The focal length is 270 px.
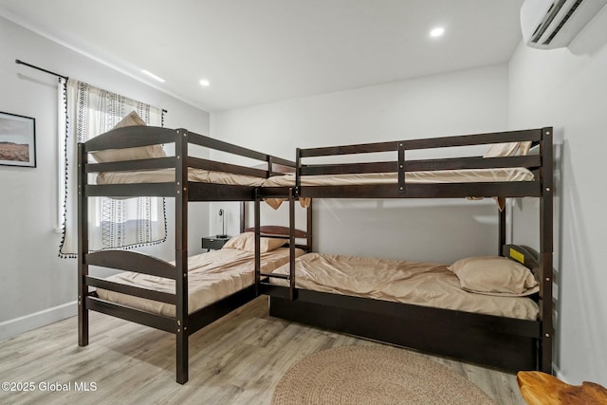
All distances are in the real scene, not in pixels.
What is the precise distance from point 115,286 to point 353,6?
9.08 feet

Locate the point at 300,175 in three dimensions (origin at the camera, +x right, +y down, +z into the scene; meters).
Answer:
(-0.03, -0.23, 2.32)

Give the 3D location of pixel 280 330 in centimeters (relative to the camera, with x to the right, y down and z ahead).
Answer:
(-21, 117, 249)

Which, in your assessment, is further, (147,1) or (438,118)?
(438,118)

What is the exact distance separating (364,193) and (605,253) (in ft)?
4.28

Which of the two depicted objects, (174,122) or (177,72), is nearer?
(177,72)

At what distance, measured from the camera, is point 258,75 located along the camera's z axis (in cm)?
318

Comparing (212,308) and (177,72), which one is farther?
(177,72)

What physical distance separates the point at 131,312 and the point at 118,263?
384 millimetres

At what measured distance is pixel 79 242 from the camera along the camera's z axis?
2.22 m

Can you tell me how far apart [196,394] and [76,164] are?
2.47 meters

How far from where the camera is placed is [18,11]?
222 centimetres

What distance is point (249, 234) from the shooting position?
11.9ft

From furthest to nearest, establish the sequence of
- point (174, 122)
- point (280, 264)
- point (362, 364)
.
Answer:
1. point (174, 122)
2. point (280, 264)
3. point (362, 364)

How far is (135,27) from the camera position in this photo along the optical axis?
2.34 metres

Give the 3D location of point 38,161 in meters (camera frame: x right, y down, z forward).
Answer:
(-2.43, -0.37, 2.50)

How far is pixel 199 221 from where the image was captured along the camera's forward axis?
4.34 m

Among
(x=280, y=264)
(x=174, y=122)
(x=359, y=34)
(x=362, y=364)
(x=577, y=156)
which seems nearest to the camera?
(x=577, y=156)

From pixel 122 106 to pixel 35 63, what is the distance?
0.76m

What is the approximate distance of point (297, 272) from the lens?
2.57 metres

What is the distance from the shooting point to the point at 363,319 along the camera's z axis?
91.5 inches

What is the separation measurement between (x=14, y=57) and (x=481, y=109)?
447 cm

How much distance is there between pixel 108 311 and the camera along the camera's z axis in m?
2.05
